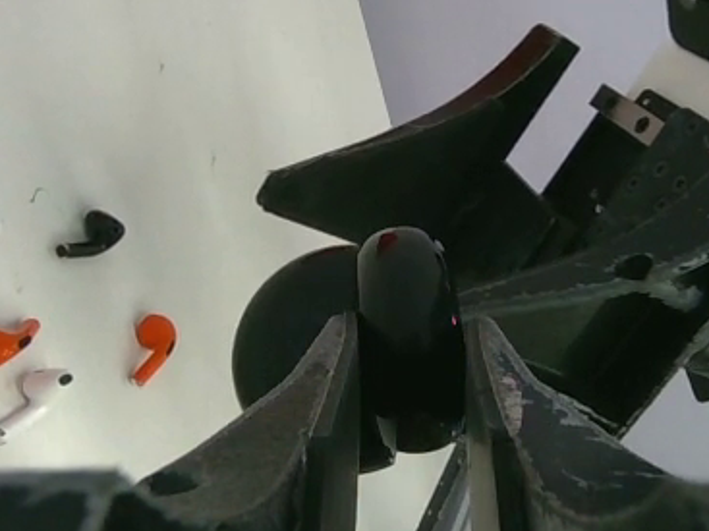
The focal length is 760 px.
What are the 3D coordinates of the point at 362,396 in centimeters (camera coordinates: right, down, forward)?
(0.2, 2.5, 14.5)

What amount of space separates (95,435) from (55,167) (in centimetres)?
10.7

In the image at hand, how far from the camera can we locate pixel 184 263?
14.93 inches

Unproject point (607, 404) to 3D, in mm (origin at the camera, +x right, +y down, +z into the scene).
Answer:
(67, 37, 194)

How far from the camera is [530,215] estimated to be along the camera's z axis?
0.256 m

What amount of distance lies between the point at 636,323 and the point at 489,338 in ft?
0.264

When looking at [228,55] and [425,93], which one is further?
[425,93]

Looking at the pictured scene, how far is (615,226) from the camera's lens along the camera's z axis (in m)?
0.217

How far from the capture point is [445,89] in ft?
2.608

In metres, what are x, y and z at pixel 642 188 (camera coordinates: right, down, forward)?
(0.084, -0.023, 0.213)

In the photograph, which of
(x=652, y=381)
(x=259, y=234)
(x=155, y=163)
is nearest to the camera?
(x=652, y=381)

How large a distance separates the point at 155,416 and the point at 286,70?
29.5cm

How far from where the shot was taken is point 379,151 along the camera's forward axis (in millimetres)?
256

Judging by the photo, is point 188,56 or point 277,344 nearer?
point 277,344

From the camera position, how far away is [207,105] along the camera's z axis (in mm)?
432

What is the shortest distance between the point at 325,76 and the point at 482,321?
0.506 m

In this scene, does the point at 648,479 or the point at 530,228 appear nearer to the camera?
the point at 648,479

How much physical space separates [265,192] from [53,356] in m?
0.107

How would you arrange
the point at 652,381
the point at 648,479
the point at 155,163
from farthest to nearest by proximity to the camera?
the point at 155,163, the point at 652,381, the point at 648,479

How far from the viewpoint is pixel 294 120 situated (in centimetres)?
53.9

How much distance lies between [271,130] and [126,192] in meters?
0.169

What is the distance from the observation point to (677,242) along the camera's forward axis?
17.6 cm

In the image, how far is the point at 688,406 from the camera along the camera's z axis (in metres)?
0.789
